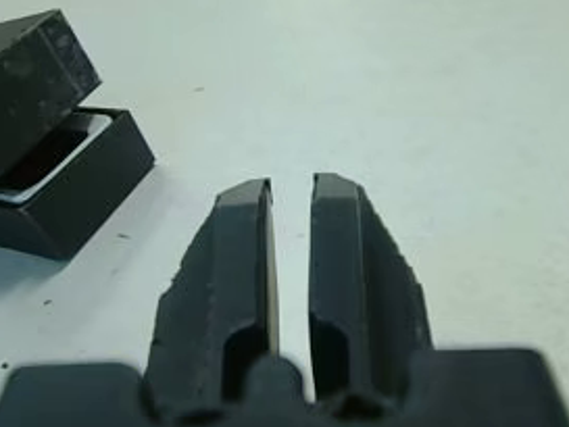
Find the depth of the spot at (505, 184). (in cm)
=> It's 16 cm away.
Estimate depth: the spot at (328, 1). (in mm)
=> Roughly 264 mm from the viewpoint.
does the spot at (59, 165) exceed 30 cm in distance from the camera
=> nope
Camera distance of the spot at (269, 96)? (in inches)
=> Approximately 9 in.
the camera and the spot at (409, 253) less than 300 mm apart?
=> yep
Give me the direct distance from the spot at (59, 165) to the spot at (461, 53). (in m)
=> It's about 0.13 m.
